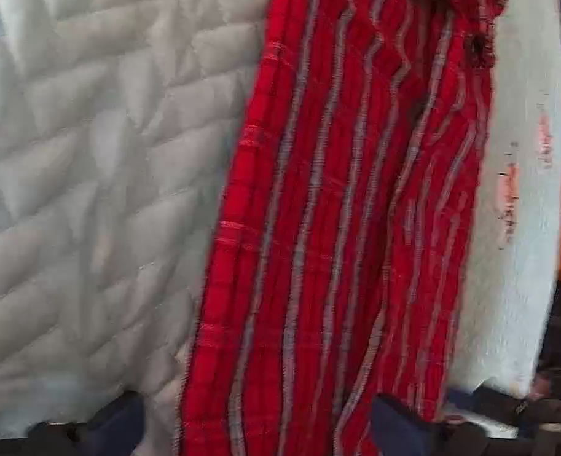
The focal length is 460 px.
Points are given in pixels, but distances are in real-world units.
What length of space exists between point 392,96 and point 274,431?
175 millimetres

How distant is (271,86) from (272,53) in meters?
0.013

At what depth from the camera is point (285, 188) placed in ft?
0.564

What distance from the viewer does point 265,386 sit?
0.168 m

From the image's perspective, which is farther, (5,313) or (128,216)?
(128,216)

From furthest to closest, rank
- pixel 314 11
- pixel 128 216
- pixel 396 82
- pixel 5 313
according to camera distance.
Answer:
pixel 396 82, pixel 314 11, pixel 128 216, pixel 5 313

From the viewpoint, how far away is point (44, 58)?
10.4 centimetres

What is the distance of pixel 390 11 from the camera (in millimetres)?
218

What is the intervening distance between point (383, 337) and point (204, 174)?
5.21 inches

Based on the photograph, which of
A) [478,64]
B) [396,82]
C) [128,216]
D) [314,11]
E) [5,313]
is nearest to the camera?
[5,313]

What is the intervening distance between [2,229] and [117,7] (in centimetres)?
7.2

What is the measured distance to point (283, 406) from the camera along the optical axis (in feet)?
0.579

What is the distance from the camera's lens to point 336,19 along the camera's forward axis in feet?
0.618

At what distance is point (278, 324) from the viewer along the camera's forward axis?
174 mm

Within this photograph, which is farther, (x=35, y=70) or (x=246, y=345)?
(x=246, y=345)

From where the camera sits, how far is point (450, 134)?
27.1cm

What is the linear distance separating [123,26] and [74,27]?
0.65 inches

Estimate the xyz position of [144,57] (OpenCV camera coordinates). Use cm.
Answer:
(-4.1, -5.4, 13.0)

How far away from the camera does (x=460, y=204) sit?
0.297 m

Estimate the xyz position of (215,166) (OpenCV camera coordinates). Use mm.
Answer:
(-22, -22, 157)

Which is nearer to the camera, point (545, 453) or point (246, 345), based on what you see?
point (545, 453)

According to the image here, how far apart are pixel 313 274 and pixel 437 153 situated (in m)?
0.126

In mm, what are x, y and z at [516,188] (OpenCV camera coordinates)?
(302, -59, 532)
